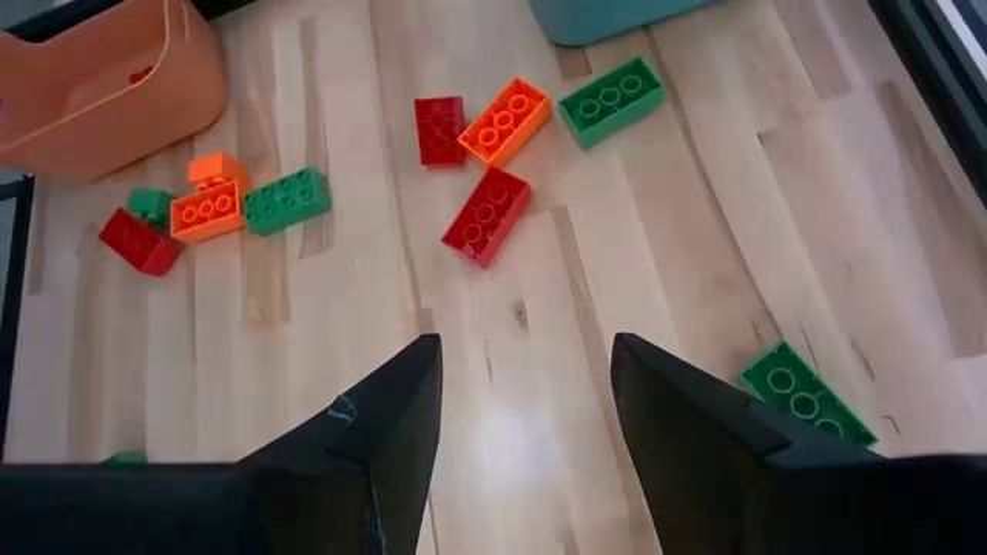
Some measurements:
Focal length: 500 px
Query: If the goal is to move the gripper away from the green block at (622,97), is the correct sideways direction left or right?
Result: Left.
Query: Tell me, which is farther from the gripper's fingertips: the red block at (498,201) or the orange block at (512,117)?
Result: The orange block.
Query: Toward the red block at (498,201) in the image: is the green block at (622,97) moved up or down?
Result: Down.
